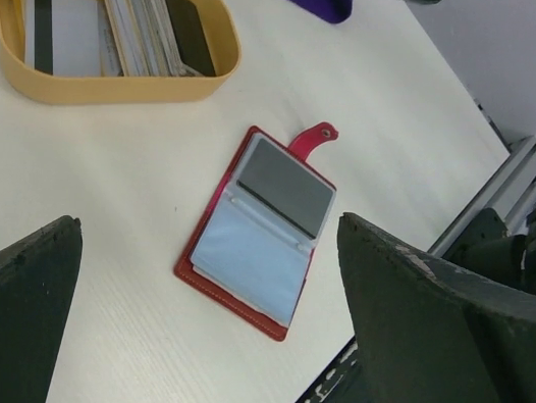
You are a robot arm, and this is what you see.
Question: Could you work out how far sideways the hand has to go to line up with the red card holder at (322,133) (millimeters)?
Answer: 102 mm right, roughly.

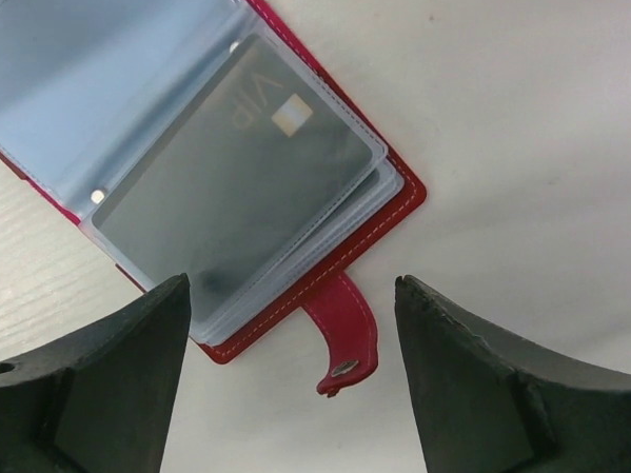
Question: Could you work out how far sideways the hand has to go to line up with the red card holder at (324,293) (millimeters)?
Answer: 12 mm right, roughly.

